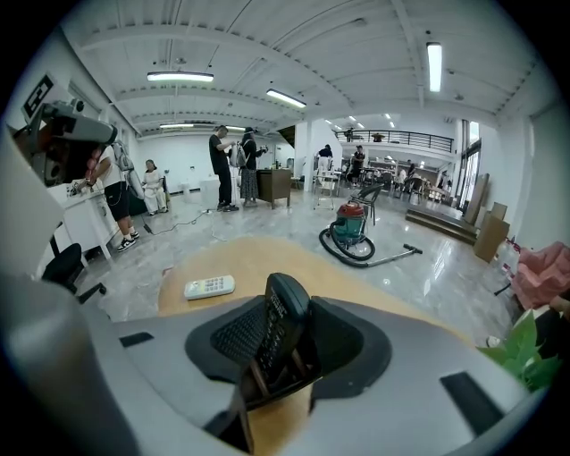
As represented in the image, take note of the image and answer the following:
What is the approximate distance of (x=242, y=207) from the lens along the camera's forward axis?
267.2cm

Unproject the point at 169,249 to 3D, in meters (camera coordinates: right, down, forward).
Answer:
(-1.304, 0.233, 1.242)

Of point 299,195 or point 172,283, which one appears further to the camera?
point 299,195

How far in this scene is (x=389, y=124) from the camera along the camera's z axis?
3155 millimetres

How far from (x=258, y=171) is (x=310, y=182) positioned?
2707mm

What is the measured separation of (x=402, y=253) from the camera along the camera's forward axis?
1.173 meters

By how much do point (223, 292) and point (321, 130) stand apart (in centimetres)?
579.8

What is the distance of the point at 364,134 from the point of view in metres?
4.127

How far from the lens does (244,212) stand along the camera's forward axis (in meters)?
2.410

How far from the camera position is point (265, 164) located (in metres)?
5.119

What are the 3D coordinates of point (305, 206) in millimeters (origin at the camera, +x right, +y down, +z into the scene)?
(457, -477, 2890)

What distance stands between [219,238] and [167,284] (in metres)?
1.284

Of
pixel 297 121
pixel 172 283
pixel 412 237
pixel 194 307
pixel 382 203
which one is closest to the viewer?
pixel 194 307

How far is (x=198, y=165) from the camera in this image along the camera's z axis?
15.626 feet

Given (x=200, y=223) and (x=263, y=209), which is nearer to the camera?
(x=200, y=223)

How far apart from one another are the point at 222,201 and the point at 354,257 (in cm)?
254.0

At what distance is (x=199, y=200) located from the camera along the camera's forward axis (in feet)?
11.220

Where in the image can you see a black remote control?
(280, 323)
